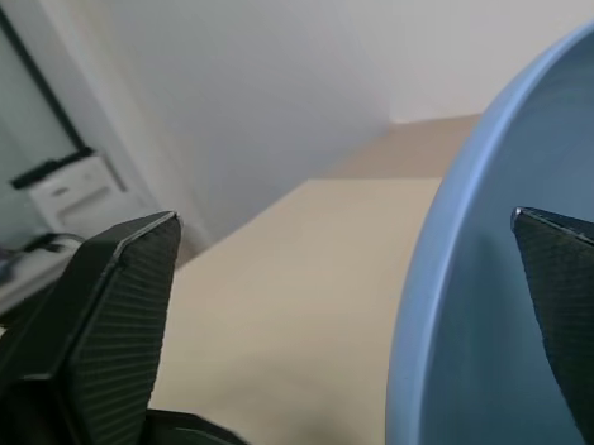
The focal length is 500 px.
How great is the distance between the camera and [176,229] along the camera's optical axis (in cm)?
9.9

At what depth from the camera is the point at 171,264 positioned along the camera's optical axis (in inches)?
3.79

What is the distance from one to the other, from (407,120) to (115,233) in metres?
0.807

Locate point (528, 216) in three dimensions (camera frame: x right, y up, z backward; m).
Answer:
(0.043, 0.001, -0.092)

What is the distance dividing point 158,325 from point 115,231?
0.019 meters

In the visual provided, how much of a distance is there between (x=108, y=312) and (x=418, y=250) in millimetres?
53

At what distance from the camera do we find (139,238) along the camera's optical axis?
7.9cm

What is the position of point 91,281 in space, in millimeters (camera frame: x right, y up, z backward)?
(-27, -8, -67)

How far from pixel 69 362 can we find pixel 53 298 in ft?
0.035

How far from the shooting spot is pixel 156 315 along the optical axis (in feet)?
0.283

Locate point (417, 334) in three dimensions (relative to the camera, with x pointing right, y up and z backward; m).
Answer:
(0.019, -0.018, -0.081)

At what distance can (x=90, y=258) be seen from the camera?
0.071 m

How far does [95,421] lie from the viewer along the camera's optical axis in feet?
0.210

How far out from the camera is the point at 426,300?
83mm

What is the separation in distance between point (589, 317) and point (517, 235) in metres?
0.023

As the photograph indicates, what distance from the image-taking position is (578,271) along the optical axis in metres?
0.078

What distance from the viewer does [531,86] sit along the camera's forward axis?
0.313ft
